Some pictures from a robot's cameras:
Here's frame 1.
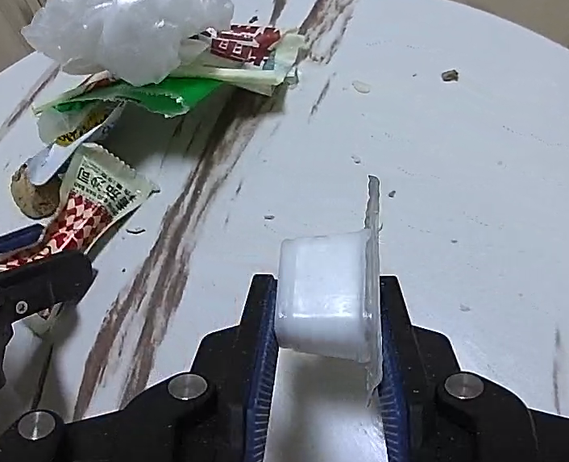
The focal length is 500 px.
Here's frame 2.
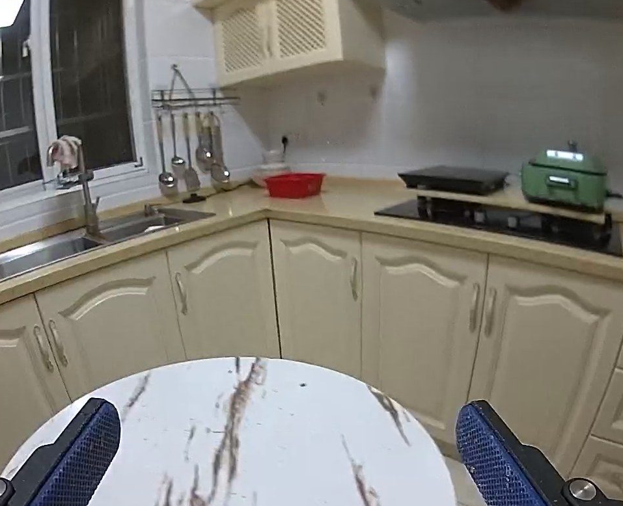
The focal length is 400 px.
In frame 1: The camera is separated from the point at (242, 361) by 9.5 centimeters.
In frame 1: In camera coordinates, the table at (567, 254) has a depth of 14.7 centimeters.
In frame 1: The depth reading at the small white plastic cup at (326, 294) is 11.7 centimeters.
